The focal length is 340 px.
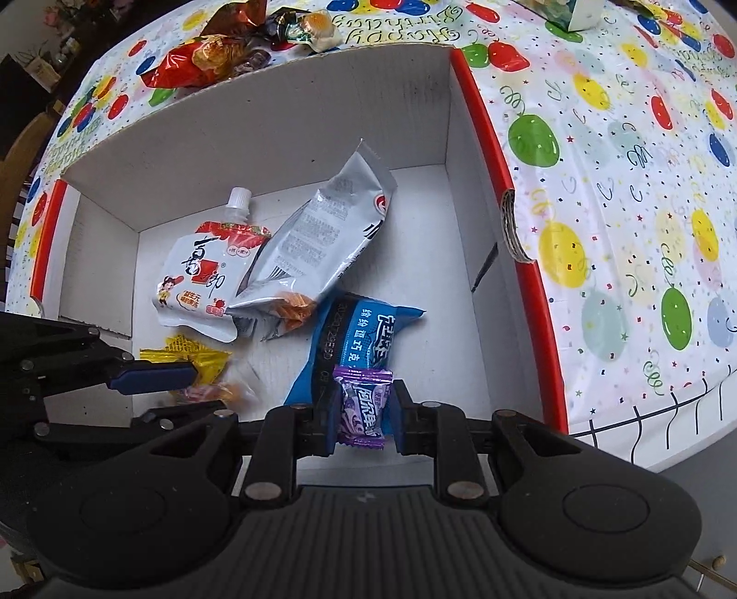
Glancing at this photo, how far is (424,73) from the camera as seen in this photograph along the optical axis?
15.2 cm

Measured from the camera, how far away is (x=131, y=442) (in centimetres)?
11.0

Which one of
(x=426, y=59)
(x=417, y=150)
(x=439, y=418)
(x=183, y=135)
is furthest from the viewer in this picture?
(x=417, y=150)

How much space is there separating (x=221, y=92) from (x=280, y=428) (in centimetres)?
17.4

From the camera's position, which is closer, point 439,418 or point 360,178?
point 439,418

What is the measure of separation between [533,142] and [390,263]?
0.501ft

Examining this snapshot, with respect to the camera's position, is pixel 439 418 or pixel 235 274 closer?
pixel 439 418

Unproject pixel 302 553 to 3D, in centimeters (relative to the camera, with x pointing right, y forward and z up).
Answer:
(-0.9, 4.1, -3.6)

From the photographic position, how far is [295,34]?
0.260 m

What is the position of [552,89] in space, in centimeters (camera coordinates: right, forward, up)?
(17.0, 23.2, 19.8)

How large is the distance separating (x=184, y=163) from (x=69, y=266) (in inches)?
4.38

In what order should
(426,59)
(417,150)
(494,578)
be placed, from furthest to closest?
(417,150) > (426,59) > (494,578)

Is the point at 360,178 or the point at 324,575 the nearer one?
the point at 324,575

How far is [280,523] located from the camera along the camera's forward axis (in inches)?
1.85

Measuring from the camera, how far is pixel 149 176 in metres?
0.199

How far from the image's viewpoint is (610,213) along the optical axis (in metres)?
0.208

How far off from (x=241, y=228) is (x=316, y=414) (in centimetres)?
16.6

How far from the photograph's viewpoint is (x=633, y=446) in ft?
0.558

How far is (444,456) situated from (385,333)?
114 millimetres

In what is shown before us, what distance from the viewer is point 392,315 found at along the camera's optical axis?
184 millimetres

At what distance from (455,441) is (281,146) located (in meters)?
0.200

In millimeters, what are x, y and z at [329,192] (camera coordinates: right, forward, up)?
(-21, 193, 67)

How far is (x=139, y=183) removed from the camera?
7.96 inches
